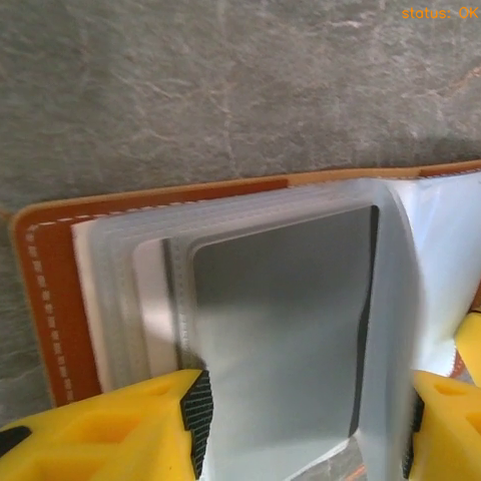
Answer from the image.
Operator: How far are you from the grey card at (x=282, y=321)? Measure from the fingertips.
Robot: 0.8 inches
